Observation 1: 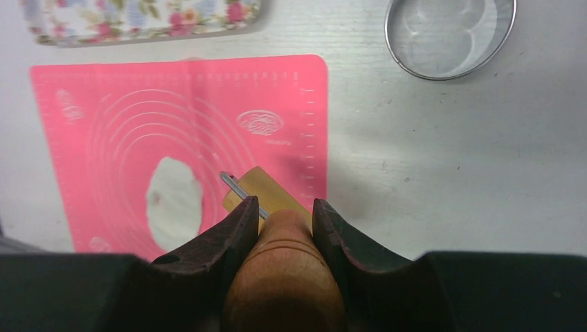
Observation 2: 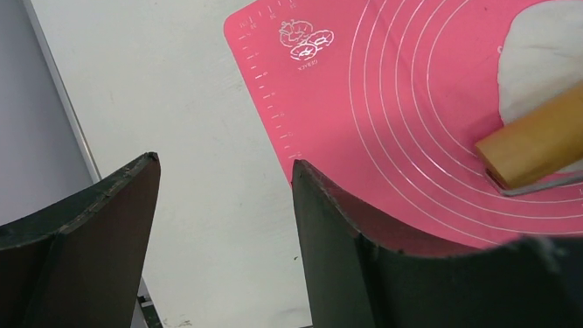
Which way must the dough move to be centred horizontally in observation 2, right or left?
left
